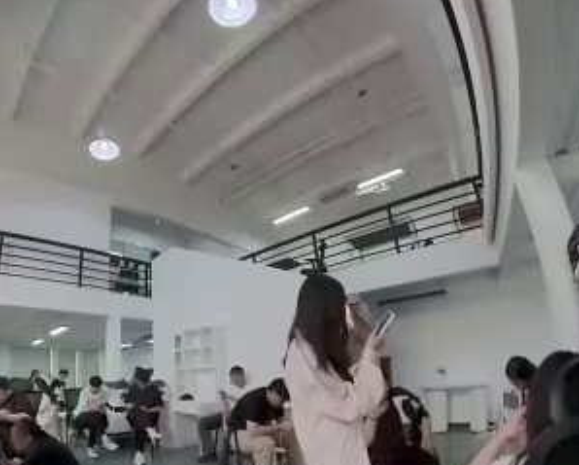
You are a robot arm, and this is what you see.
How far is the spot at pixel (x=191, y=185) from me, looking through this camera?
roughly 7.864 m
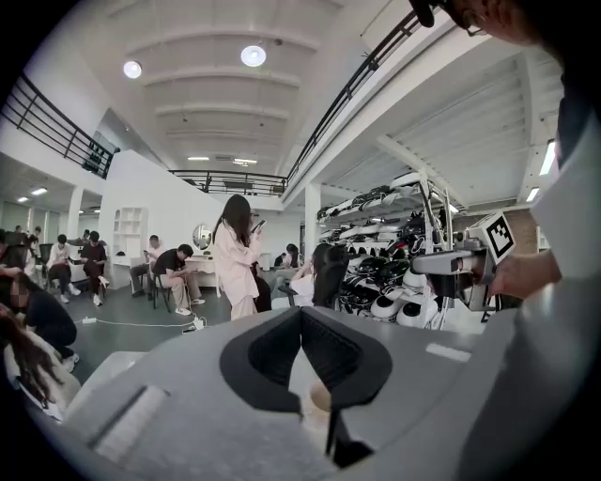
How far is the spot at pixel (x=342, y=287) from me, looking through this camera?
roughly 1.998 m
